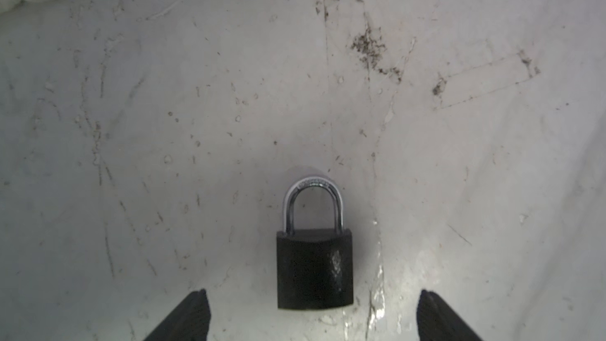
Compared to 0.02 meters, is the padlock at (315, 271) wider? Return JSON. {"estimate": true}
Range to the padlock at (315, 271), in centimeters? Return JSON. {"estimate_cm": 11.3}
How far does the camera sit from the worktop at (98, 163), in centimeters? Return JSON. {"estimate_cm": 12.1}
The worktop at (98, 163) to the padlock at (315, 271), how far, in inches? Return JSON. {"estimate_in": 4.0}
